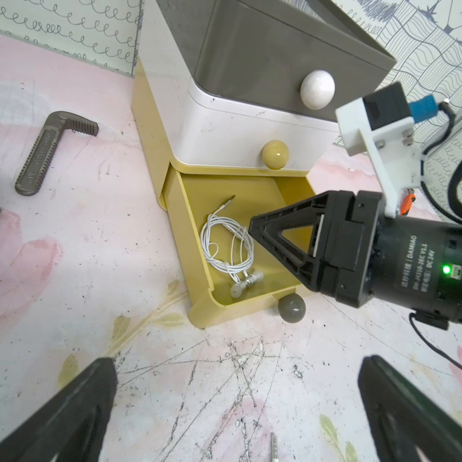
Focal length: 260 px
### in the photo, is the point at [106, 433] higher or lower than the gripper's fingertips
lower

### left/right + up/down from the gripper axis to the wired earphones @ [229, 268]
left 0.9 centimetres, down 8.1 centimetres

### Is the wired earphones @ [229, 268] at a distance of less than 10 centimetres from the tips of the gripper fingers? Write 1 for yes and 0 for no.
0

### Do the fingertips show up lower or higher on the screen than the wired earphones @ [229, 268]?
lower

